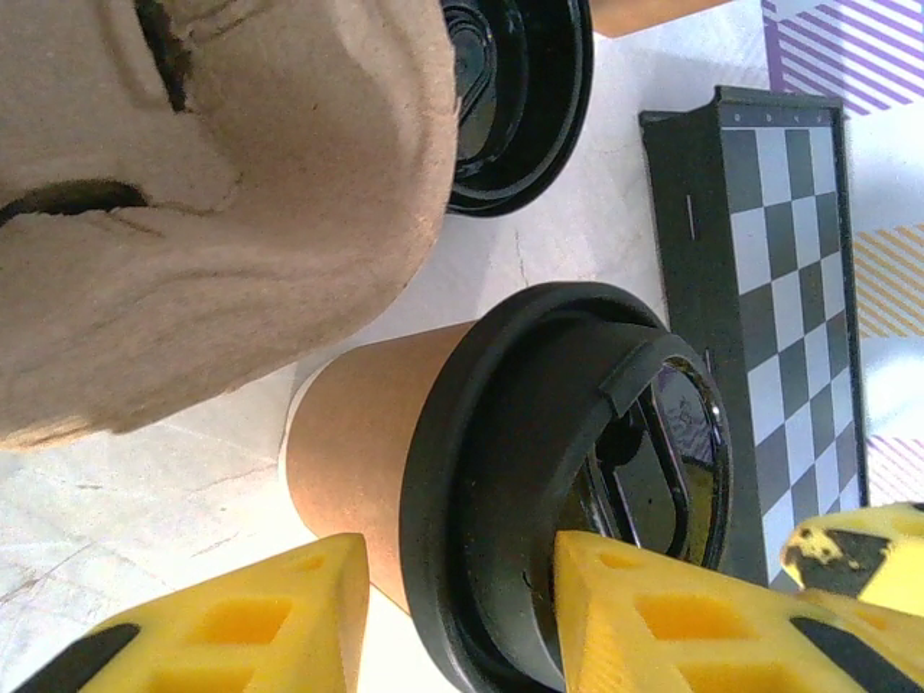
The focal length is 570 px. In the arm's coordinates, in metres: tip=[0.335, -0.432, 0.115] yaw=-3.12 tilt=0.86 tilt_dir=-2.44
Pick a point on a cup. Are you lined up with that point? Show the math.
Cup: pixel (433, 462)
Spot straight below the gripper: (458, 562)
Offset right in the image ≈ -0.006 m
Offset up in the image ≈ 0.017 m
Image right, in the arm's axes = (cos(yaw), sin(yaw)) = (cos(-3.12), sin(-3.12)) = (-1.000, -0.022)
Image up, in the arm's axes = (-sin(yaw), cos(yaw)) = (0.022, -1.000)
Move = offset right · image right + offset up · image up = -0.006 · (-1.000, -0.022) + 0.017 · (0.022, -1.000) = (0.006, -0.017) m
Goal = tip + move = (0.335, -0.432) + (0.006, -0.017) = (0.341, -0.449) m
Distance to move = √(0.006² + (-0.017)²) = 0.018 m
Lined up (within 0.02 m)? 0.018 < 0.02, so yes
